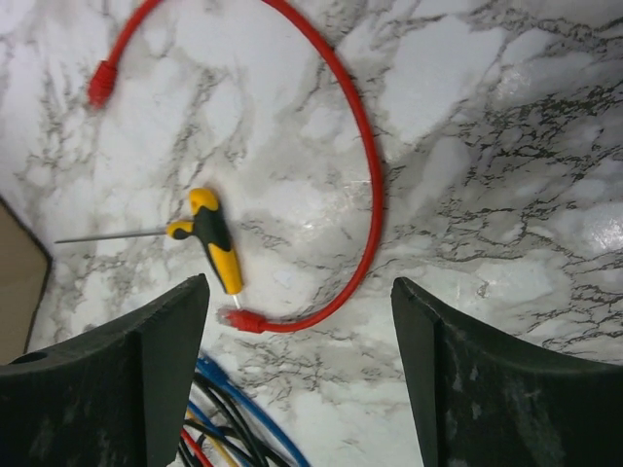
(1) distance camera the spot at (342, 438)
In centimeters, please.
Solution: The spot at (342, 438) sits about 28.4 centimeters away.
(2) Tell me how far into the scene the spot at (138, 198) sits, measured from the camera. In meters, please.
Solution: Its depth is about 0.307 meters.
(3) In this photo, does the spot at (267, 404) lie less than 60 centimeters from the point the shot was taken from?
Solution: Yes.
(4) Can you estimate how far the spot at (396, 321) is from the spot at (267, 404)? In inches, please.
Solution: I'd say 8.5 inches.
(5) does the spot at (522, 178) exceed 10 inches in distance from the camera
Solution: No.
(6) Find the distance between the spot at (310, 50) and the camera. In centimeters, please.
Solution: About 19.4 centimeters.
